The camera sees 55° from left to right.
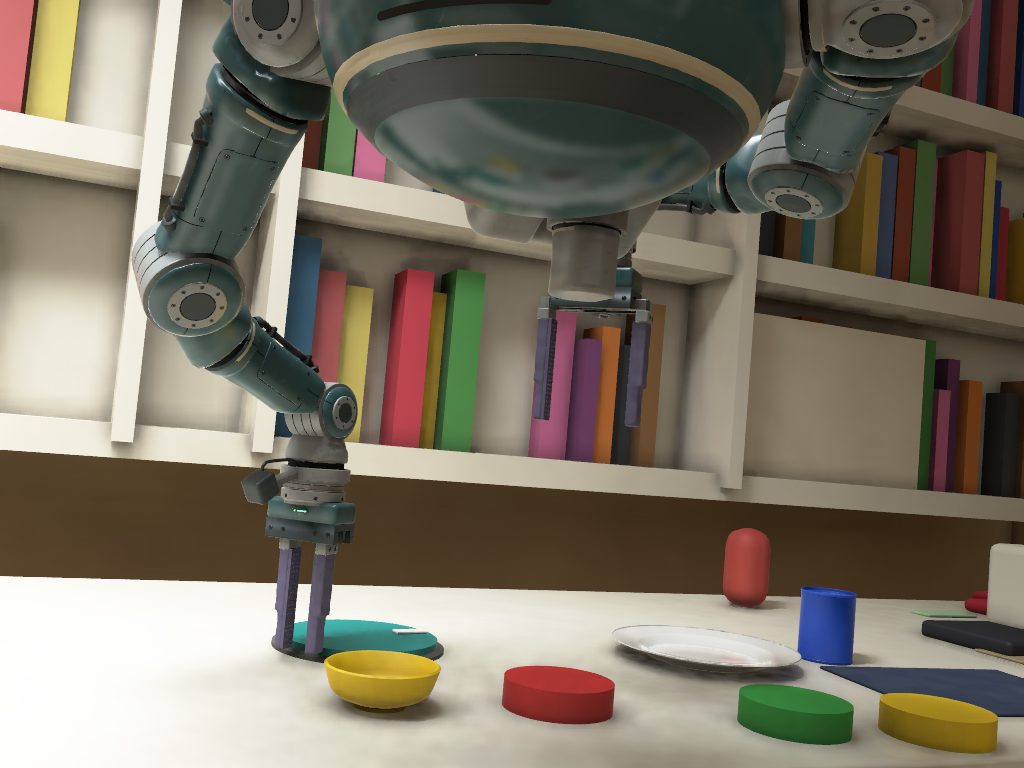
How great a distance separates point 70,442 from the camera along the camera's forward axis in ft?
4.641

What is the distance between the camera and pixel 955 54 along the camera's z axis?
225.1cm

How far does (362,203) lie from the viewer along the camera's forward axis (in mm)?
1593

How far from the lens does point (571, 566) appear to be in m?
2.279

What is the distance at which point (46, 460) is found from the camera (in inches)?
72.95

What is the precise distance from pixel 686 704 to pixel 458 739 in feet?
0.895

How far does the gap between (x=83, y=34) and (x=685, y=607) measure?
1.334 metres

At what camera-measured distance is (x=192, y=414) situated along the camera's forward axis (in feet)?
5.330

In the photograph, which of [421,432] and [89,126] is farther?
[421,432]

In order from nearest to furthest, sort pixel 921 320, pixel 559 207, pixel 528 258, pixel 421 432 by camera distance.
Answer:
pixel 559 207 → pixel 421 432 → pixel 528 258 → pixel 921 320

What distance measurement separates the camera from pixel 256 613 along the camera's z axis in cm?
120.4

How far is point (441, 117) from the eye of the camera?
53.6 cm

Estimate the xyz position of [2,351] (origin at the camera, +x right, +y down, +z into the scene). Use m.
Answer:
(-0.790, -0.050, 1.517)

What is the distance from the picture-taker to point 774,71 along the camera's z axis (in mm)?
561

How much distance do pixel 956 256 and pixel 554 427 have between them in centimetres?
106.4

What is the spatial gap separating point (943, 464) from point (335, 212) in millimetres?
1460

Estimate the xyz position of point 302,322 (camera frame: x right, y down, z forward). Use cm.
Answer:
(-34.6, -10.2, 161.6)

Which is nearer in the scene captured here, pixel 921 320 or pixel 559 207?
pixel 559 207

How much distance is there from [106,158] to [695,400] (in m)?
1.150

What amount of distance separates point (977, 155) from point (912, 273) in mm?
335

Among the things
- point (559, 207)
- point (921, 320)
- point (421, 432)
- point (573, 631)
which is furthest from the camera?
point (921, 320)

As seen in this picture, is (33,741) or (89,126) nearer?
(33,741)

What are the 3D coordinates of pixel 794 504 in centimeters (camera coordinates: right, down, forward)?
(55.4, 23.6, 191.8)
